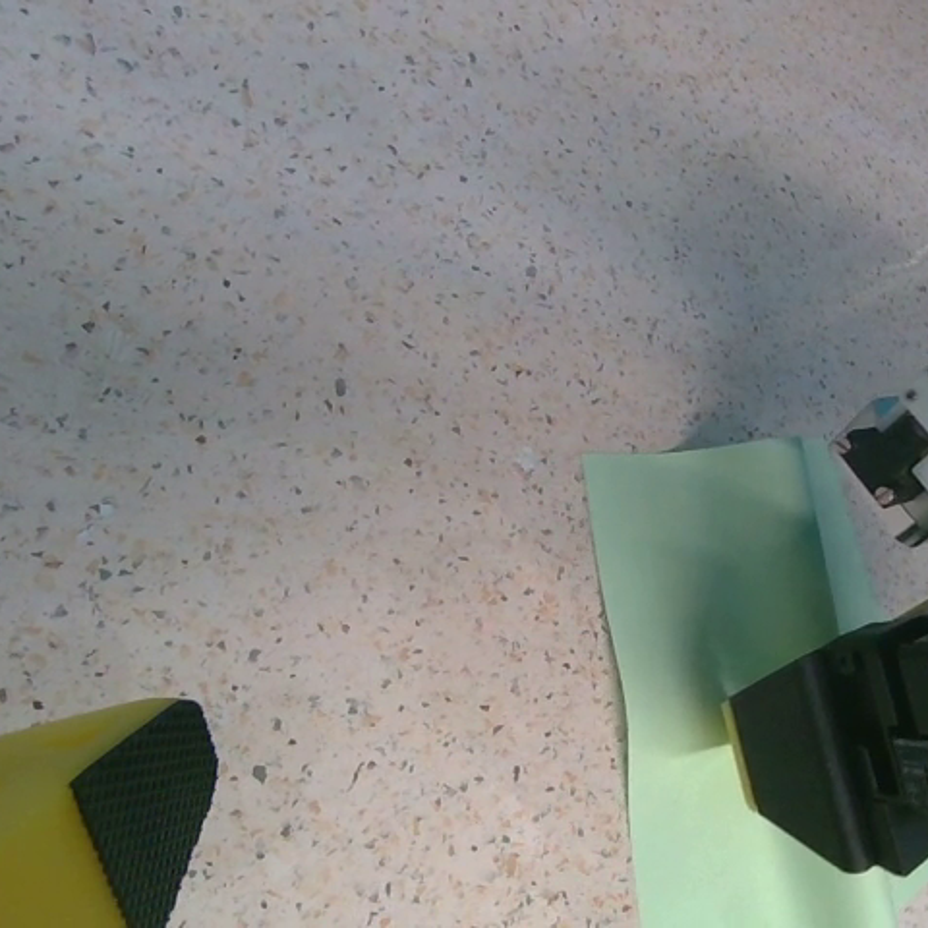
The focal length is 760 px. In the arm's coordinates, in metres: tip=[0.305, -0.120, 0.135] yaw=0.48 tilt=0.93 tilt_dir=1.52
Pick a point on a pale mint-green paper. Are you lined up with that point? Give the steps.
Pale mint-green paper: pixel (727, 555)
Where the gripper would land if lowered straight down: (298, 712)
Gap right in the picture ≈ 0.154 m
Gap up in the picture ≈ 0.056 m
Picture right, in the arm's axes = (cos(yaw), sin(yaw)) = (cos(0.48), sin(0.48)) = (0.887, 0.462)
Picture up, in the arm's axes = (-sin(yaw), cos(yaw)) = (-0.462, 0.887)
Move = gap right * picture right + gap up * picture up = 0.154 * (0.887, 0.462) + 0.056 * (-0.462, 0.887) = (0.111, 0.121) m
New position = tip + move = (0.305, -0.120) + (0.111, 0.121) = (0.416, 0.001) m
Length of the move = sqrt(0.111^2 + 0.121^2) = 0.164 m
Lined up (within 0.02 m)? 0.164 >= 0.02, so no
